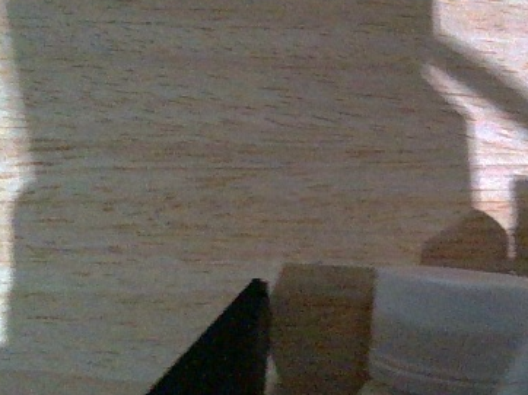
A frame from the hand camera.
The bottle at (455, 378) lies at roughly 8 cm from the camera.
